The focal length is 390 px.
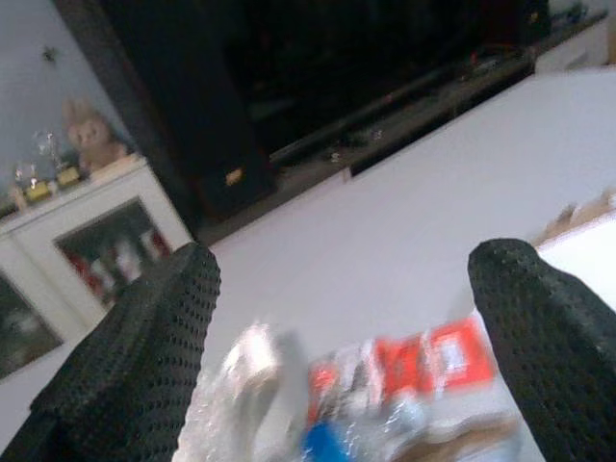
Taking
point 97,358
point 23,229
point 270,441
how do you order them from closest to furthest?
point 97,358, point 270,441, point 23,229

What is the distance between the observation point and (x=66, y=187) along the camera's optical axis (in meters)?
1.118

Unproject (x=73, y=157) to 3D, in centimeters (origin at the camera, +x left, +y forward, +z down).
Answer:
(68.4, 111.6, -21.4)

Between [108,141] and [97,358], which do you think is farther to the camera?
[108,141]

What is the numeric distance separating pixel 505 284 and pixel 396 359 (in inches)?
10.87

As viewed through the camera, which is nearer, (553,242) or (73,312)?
(553,242)

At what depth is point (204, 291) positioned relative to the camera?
88mm

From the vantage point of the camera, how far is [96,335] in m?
0.063

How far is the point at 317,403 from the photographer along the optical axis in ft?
1.092

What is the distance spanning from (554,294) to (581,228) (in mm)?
330

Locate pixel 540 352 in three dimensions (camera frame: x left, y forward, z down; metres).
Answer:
(-0.041, 0.070, 0.022)

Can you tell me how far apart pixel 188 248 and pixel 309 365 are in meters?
0.323

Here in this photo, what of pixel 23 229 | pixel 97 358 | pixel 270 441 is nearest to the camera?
pixel 97 358

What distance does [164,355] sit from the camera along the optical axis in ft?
0.221

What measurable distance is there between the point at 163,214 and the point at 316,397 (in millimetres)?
819

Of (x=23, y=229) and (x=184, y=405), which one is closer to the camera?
(x=184, y=405)

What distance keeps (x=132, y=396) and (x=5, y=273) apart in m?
1.108

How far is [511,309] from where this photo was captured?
8.0 centimetres

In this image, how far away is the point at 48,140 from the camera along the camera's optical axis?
1080 mm

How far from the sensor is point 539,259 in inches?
3.17

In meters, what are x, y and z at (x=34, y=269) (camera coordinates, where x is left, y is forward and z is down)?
(0.670, 0.937, 0.092)

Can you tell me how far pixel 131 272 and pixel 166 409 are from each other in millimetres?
1117

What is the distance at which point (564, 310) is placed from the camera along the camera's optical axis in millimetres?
65
